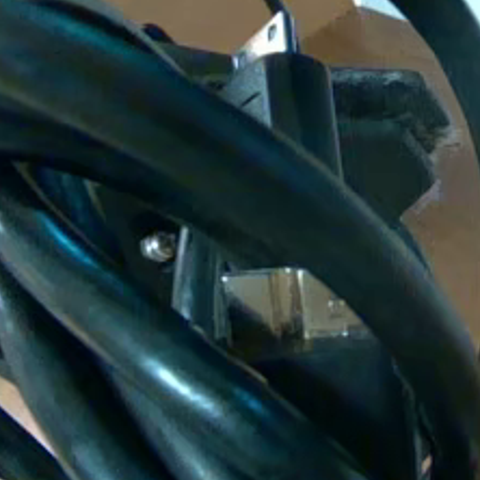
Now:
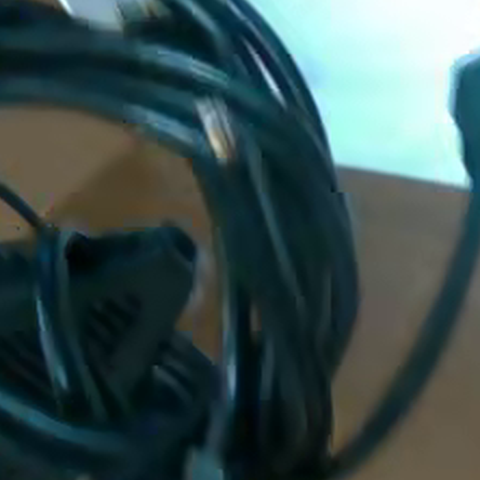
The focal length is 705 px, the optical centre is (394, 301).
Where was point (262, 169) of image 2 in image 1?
moved
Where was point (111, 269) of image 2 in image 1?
moved
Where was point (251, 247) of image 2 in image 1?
moved
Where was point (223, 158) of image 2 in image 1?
moved
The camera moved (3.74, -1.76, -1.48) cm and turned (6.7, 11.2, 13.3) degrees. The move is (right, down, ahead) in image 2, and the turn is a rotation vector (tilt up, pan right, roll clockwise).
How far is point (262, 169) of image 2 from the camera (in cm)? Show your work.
Same point in image 1: it moved, so can't triangulate
Depth by eye ~ 11.6 cm
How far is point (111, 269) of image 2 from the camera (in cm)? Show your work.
Same point in image 1: it moved, so can't triangulate
Depth by eye ~ 18.2 cm
